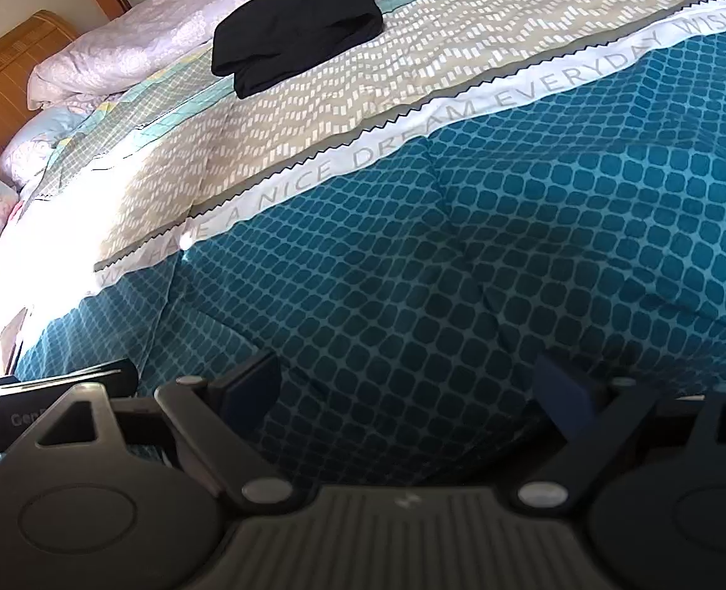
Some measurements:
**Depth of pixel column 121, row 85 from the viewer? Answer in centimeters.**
Maybe 107.7 centimeters.

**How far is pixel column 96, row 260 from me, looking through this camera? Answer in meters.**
Around 0.428 meters.

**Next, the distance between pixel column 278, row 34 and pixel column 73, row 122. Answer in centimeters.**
Straight line: 91.4 centimeters.

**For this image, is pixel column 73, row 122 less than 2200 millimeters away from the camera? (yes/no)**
yes

